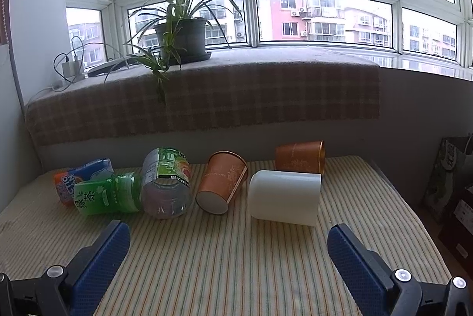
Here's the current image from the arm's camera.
Operator: Edge to edge, how wide is the white cup located at x=284, y=197? Give it in meters. Answer in JSON.
Robot: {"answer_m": 0.069}
Operator: check: width of the orange cup located at x=225, y=172 < 0.09 m? Answer in JSON.
Robot: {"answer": true}
Operator: What's the distance to the white cup located at x=284, y=197 from the camera position? Give it in meters. Answer in JSON.
Robot: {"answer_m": 0.304}
